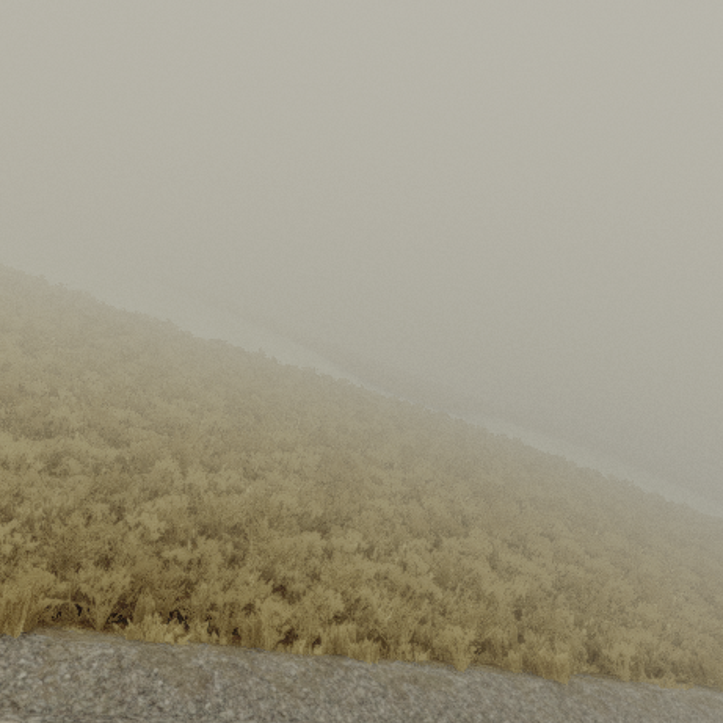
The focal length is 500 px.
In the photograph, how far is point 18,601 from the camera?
4.03 m

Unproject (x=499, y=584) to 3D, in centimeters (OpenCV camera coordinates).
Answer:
(233, 381, 820)

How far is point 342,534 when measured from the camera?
8.66 metres

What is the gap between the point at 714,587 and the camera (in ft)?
45.8

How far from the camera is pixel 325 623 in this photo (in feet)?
20.1

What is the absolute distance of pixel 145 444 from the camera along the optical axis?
29.0ft

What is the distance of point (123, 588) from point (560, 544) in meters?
10.7

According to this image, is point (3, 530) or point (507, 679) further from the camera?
point (507, 679)

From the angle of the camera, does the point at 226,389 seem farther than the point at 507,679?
Yes

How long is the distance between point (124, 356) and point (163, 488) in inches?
335

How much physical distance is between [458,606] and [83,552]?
5321mm

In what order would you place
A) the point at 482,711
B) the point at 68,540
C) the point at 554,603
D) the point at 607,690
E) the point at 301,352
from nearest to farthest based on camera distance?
1. the point at 482,711
2. the point at 68,540
3. the point at 607,690
4. the point at 554,603
5. the point at 301,352

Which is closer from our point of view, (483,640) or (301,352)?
(483,640)

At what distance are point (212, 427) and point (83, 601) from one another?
7711mm

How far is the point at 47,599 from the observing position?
429 cm

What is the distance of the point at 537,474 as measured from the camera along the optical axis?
21.6m

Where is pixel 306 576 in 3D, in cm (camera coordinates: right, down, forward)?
(-85, 336, 745)

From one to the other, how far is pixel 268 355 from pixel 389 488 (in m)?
25.0

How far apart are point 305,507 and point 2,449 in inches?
193

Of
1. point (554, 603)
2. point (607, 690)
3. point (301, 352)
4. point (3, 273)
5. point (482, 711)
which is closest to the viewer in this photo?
point (482, 711)

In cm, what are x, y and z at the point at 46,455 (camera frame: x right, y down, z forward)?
(-485, 148, 751)
